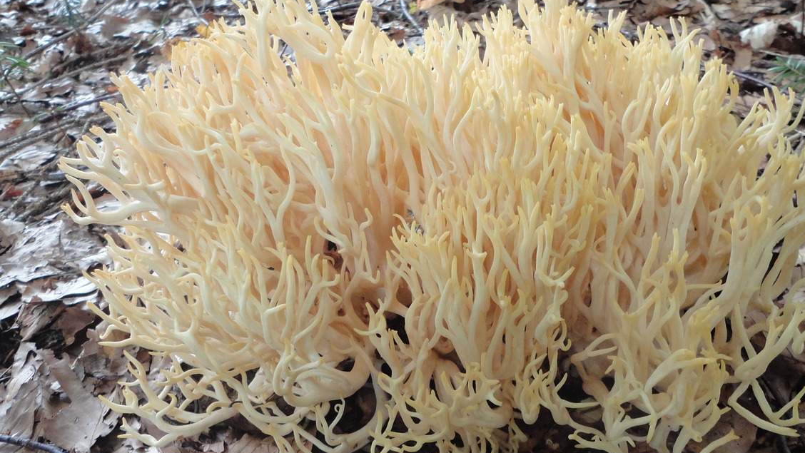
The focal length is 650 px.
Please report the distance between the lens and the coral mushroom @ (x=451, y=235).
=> 9.3 in
